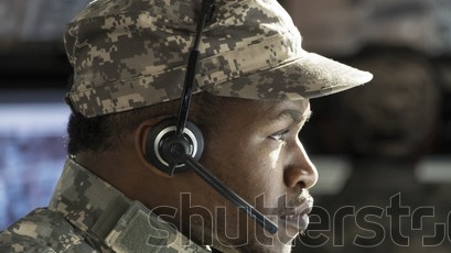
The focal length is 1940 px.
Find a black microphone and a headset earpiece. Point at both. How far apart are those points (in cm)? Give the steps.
Black microphone: at (224, 190), depth ≈ 167.2 cm
Headset earpiece: at (173, 145), depth ≈ 165.5 cm
Offset in the image plane ≈ 5.7 cm
Depth offset = 167.2 - 165.5 = 1.7 cm
Distance = sqrt(offset in the image plane^2 + depth offset^2) = sqrt(5.7^2 + 1.7^2) = 5.9 cm
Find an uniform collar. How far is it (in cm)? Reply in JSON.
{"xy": [126, 227], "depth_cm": 165.7}
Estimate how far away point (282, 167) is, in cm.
170.4
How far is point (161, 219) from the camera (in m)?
1.679
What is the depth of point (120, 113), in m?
1.694
